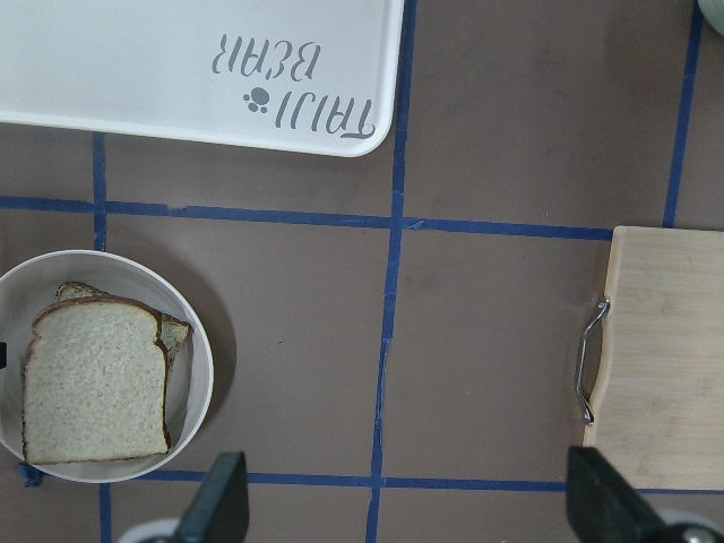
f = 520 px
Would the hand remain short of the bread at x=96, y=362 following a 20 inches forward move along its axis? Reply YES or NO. NO
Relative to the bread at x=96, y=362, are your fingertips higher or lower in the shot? lower
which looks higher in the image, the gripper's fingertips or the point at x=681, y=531 the gripper's fingertips
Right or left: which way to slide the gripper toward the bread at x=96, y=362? left
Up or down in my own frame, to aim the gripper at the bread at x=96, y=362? down
